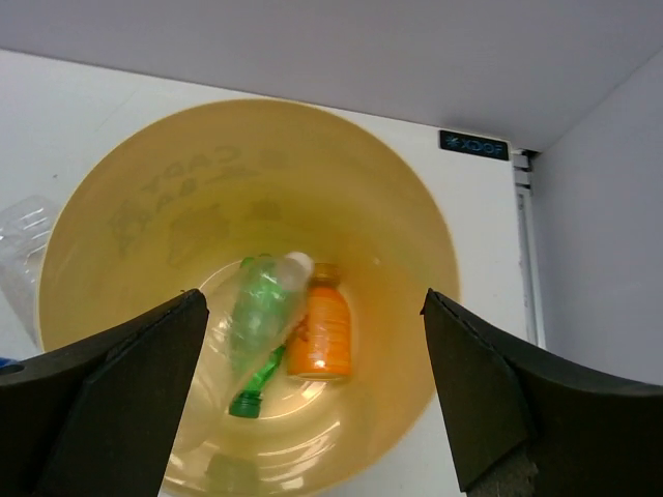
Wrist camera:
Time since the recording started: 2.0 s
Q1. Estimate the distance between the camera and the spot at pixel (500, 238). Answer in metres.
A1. 0.55 m.

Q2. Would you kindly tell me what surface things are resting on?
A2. A white tabletop

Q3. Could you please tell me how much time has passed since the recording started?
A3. 2.0 seconds have passed since the recording started.

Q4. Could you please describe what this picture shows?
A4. A large yellowish, translucent round container holding a few bottles, including green and orange ones, sits on a white surface between two dark gripper fingers.

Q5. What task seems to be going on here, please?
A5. The gripper seems to be putting bottles into a round container or taking them out.

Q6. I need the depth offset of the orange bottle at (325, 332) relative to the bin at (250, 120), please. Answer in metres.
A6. 0.13 m.

